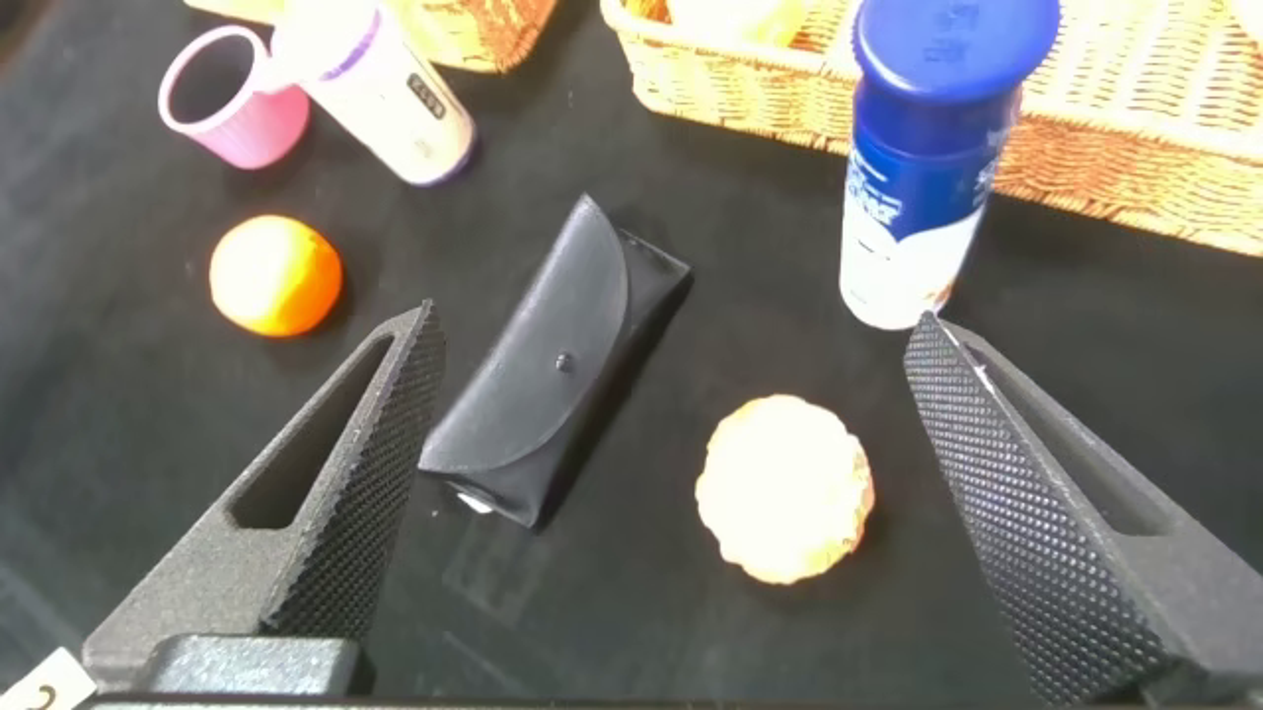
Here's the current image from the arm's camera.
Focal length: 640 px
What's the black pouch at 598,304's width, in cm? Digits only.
6.8
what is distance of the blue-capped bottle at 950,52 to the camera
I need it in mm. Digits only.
161
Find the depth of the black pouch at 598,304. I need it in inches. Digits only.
13.1
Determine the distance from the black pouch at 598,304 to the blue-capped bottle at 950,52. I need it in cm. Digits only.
20.2
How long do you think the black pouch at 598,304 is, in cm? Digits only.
16.8
